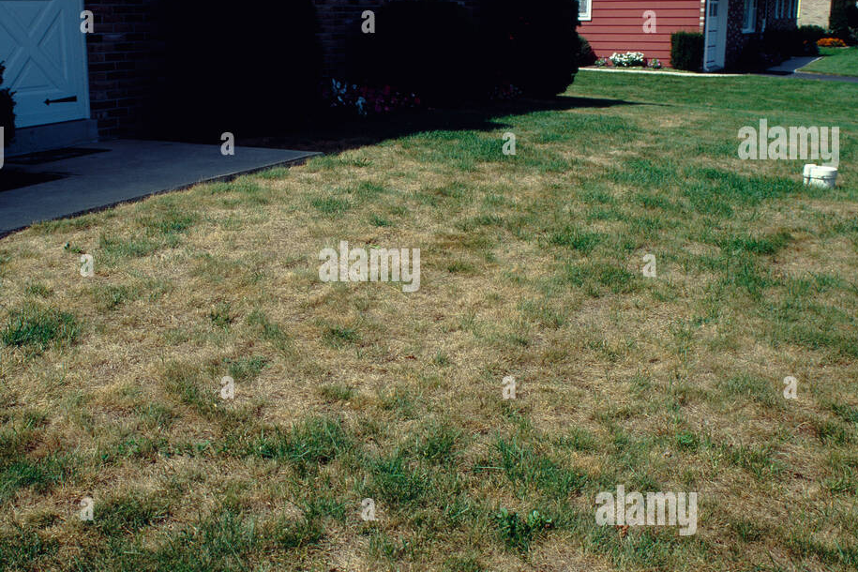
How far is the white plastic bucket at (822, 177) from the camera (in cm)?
905.5
